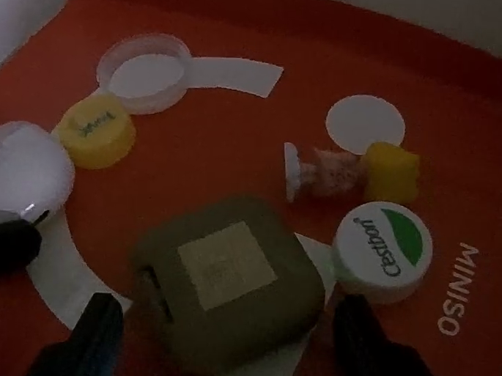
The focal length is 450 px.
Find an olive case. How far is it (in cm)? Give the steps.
Position in the image: (229, 282)
Edges: (149, 320), (300, 245)
Size in the image = √((300 − 149)² + (320 − 245)²) = 169 px
Physical size ≈ 4.8 cm
Depth = focal length × physical size ÷ size in the image = 450 × 4.8 ÷ 169 = 12.8 cm
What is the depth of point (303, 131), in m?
0.177
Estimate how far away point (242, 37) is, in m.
0.209
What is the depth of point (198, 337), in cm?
11.5
